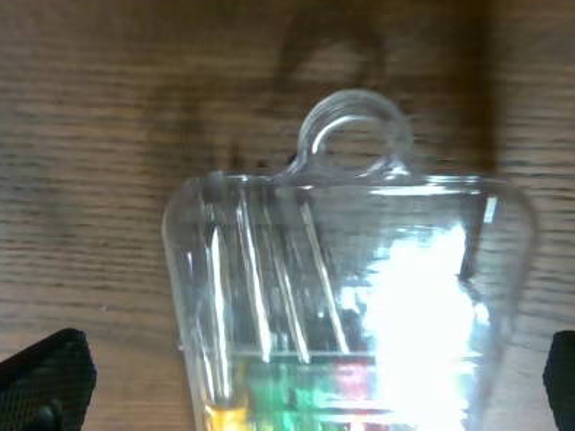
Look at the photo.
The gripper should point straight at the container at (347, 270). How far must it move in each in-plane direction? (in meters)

right by 0.008 meters / up by 0.005 meters

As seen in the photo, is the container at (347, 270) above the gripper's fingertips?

yes

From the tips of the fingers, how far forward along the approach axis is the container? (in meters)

0.023 meters

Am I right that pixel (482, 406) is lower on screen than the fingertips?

yes

